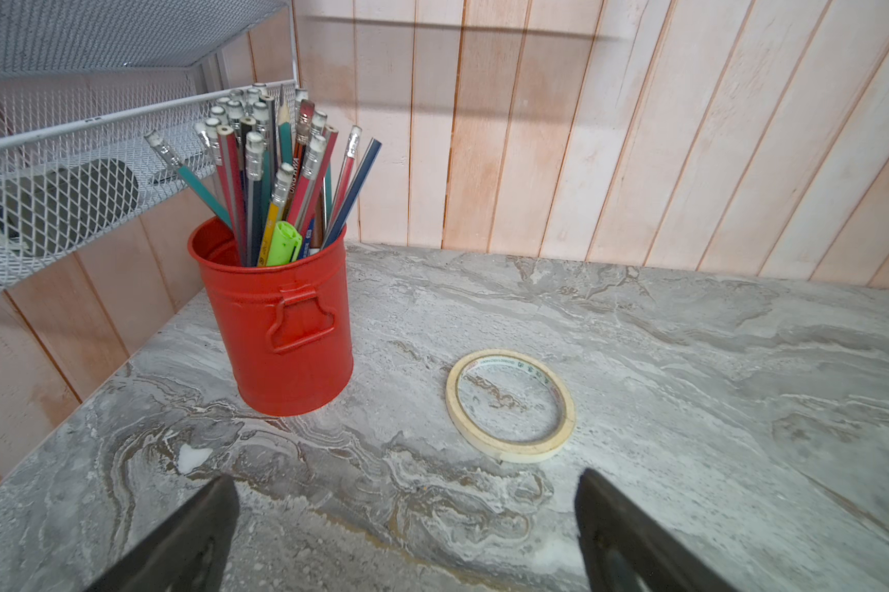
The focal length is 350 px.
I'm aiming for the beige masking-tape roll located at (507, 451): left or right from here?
right
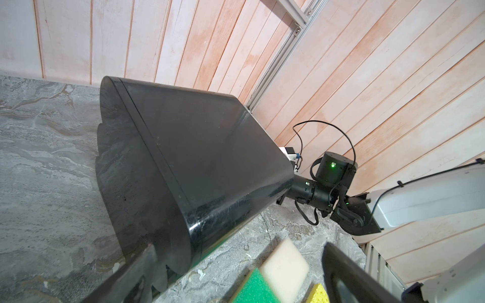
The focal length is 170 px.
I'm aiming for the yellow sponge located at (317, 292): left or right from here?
right
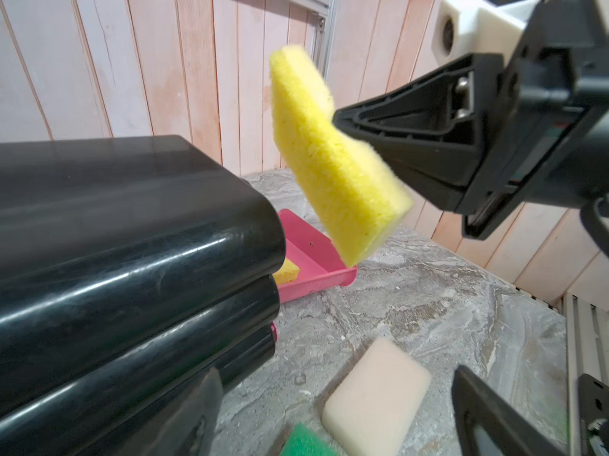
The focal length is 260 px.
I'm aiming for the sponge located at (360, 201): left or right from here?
right
